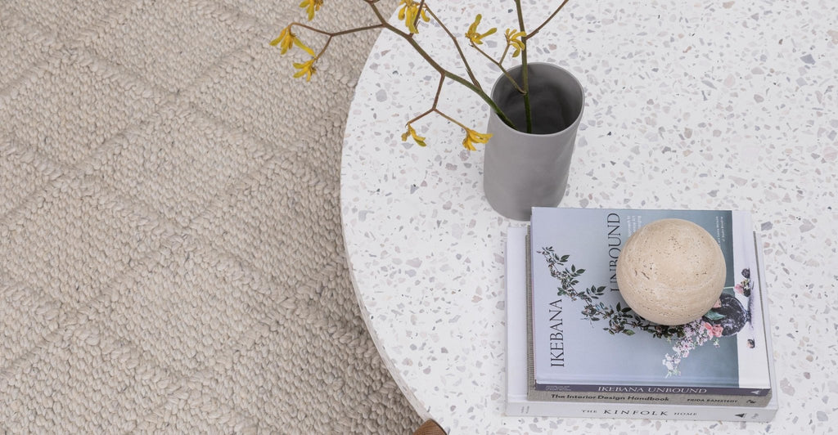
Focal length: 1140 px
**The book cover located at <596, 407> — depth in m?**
about 1.24 meters

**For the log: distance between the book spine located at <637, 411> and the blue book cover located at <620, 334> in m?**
about 0.09 meters

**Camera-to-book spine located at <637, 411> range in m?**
about 1.25 meters

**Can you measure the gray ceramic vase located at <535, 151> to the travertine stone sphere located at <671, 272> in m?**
about 0.20 meters

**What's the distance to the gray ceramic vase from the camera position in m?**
about 1.24 meters

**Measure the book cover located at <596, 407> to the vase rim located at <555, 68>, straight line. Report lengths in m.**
about 0.38 meters

